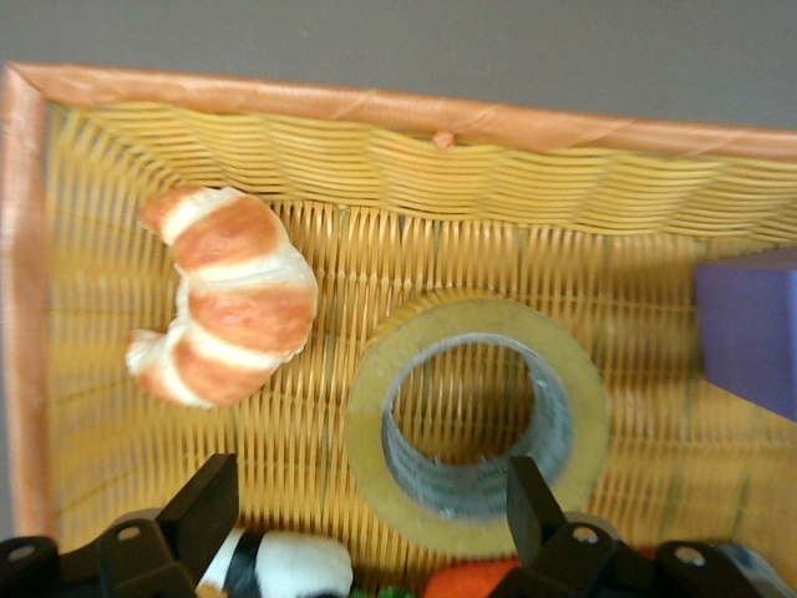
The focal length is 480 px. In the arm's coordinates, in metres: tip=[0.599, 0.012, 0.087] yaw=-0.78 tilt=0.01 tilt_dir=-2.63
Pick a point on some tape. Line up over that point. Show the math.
Tape: pixel (366, 417)
Where the gripper would land: (378, 443)
Offset right in the image ≈ -0.005 m
Offset up in the image ≈ 0.012 m
Image right, in the arm's axes = (cos(yaw), sin(yaw)) = (cos(-0.78), sin(-0.78)) = (0.711, -0.703)
Image up, in the arm's axes = (-sin(yaw), cos(yaw)) = (0.703, 0.711)
Move = offset right · image right + offset up · image up = -0.005 · (0.711, -0.703) + 0.012 · (0.703, 0.711) = (0.005, 0.012) m
Target = tip + move = (0.599, 0.012) + (0.005, 0.012) = (0.604, 0.024) m
Distance to move = √(0.005² + 0.012²) = 0.013 m
Lined up already (within 0.02 m)? 0.013 < 0.02, so yes
